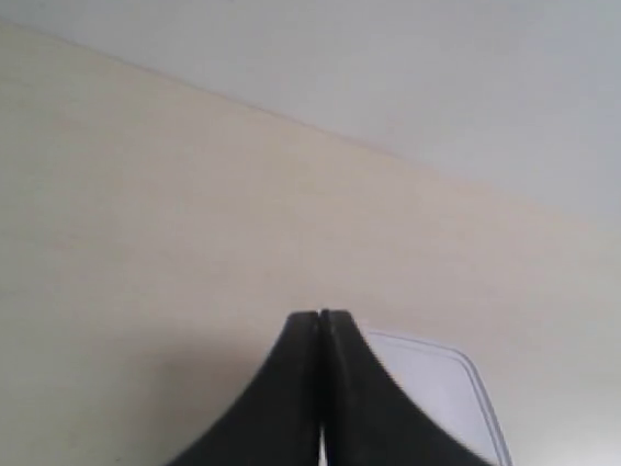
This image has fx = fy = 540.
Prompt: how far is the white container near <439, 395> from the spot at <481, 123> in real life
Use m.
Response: 0.404 m

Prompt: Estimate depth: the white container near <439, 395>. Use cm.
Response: 52.1 cm

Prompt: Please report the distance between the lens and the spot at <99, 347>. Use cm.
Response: 39.7 cm

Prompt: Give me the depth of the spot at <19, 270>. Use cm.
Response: 40.3 cm

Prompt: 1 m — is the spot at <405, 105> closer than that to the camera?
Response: Yep

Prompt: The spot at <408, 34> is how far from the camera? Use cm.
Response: 62.9 cm

